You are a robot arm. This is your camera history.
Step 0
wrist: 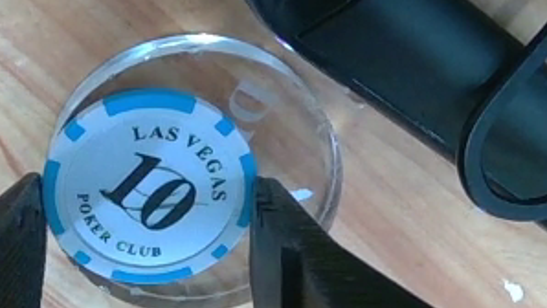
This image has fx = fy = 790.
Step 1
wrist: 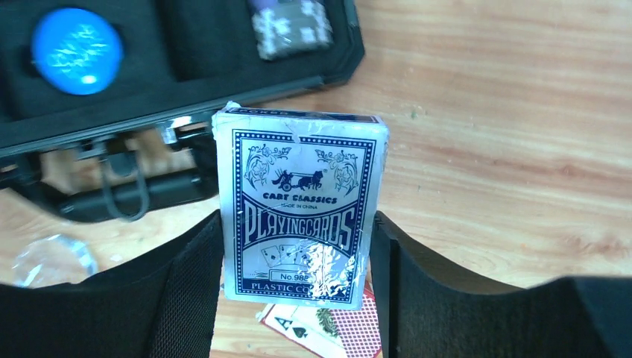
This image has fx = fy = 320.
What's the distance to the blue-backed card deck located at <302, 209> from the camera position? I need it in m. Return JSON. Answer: {"value_m": 0.131}
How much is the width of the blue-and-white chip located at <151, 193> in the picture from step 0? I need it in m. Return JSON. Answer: {"value_m": 0.036}
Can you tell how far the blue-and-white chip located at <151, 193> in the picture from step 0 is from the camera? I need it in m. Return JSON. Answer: {"value_m": 0.139}
